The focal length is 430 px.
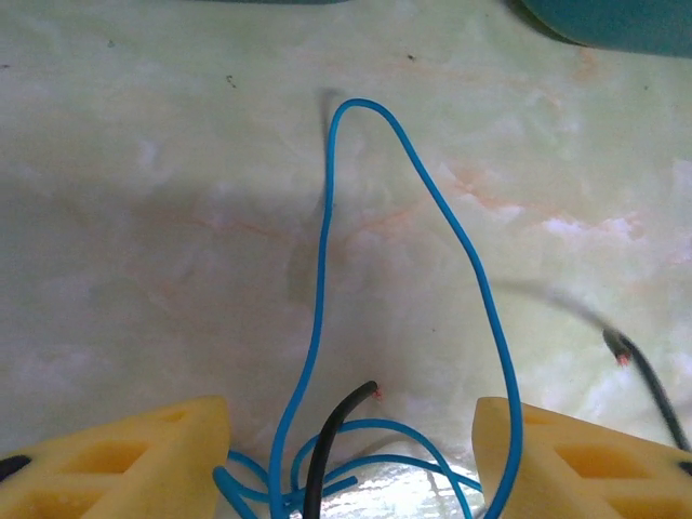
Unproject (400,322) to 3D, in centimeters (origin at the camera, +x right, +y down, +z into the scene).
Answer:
(1.5, 1.8, 11.8)

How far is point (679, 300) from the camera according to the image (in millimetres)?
147

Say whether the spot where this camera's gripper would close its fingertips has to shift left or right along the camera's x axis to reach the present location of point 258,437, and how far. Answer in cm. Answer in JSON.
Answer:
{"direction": "left", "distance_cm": 2.3}

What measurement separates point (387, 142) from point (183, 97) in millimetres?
55

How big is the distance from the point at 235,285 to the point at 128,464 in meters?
0.046

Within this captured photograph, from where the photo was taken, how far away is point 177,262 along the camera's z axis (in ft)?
0.339

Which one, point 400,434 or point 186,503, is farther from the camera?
point 400,434

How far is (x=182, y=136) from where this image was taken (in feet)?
0.347

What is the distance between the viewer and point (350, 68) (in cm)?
11.9

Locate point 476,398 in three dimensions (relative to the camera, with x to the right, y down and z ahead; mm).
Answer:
(38, 41, 123)

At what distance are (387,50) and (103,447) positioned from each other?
118 millimetres

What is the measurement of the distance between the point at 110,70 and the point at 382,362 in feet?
0.330

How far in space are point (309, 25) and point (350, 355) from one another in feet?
0.299

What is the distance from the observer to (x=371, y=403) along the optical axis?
11.5cm

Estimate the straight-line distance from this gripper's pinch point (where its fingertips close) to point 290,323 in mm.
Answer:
25

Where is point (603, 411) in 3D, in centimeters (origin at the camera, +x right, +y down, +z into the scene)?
(8.3, 4.9, 13.5)

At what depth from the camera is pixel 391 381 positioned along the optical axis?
0.382 feet

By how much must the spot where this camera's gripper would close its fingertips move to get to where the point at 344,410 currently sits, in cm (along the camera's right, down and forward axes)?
(-0.2, 0.8, 1.1)

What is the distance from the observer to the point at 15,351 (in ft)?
0.305

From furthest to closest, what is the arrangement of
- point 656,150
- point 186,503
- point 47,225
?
point 656,150
point 47,225
point 186,503

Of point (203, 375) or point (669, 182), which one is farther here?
point (669, 182)

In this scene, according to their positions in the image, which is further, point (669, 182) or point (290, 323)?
point (669, 182)

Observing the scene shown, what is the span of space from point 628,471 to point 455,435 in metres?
0.059

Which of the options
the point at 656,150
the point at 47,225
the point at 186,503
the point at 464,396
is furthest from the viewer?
the point at 656,150

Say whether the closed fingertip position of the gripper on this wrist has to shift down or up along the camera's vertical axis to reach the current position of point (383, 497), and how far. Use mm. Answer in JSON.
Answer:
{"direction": "down", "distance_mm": 35}

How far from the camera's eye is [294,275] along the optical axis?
0.111 metres

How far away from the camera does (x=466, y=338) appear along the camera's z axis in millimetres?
124
